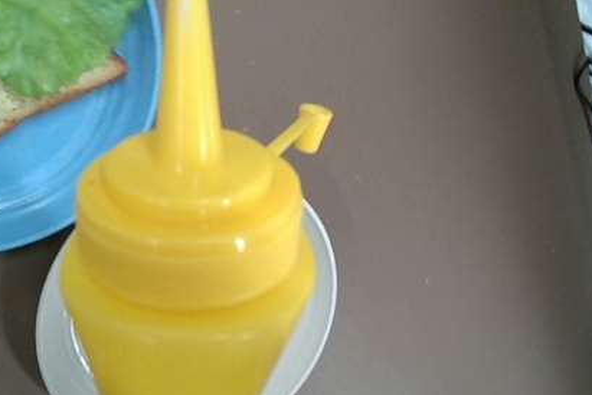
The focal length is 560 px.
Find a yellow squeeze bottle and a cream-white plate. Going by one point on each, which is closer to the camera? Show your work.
Yellow squeeze bottle: pixel (189, 264), depth ≈ 7.5 cm
Cream-white plate: pixel (61, 355), depth ≈ 32.7 cm
Compare the depths: 7.5 < 32.7
Closer: yellow squeeze bottle
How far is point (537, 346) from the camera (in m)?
0.55
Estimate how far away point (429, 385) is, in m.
0.49
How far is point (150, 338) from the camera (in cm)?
8.0
